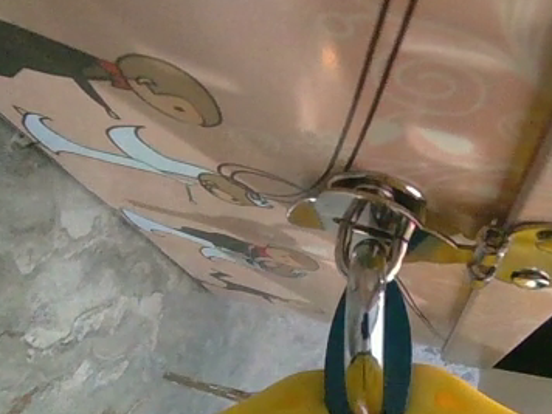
What depth would a depth sensor at the camera report for the clasp located at (386, 197), in millimetres? -> 75
Does the camera see point (56, 399) at a greater distance than the padlock located at (369, 345)? (yes/no) -> yes
What is the distance between the clasp located at (386, 197) and the padlock located at (369, 345), measured point to point, in millimetres? -> 20
Which is farther from the spot the photo was taken from, point (389, 109) or point (348, 224)? -> point (348, 224)
Quick one: point (182, 267) or point (117, 62), which is farther out from the camera? -> point (182, 267)
Could you estimate how far point (391, 396) is from the camera, in millimetres? -> 79
